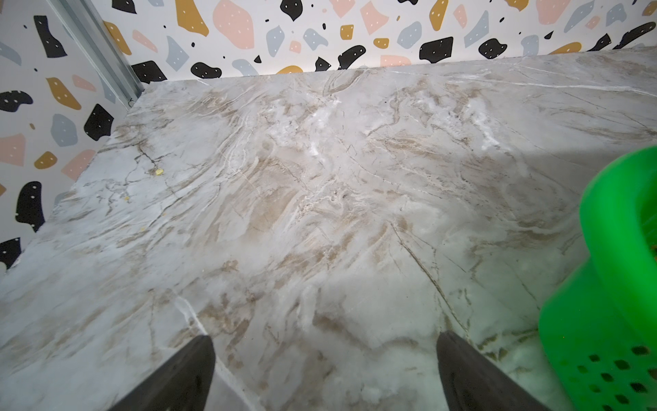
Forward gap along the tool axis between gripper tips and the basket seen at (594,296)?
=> About 1.2 centimeters, forward only.
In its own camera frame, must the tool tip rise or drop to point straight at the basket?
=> Up, toward the basket.
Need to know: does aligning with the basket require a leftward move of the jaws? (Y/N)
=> N
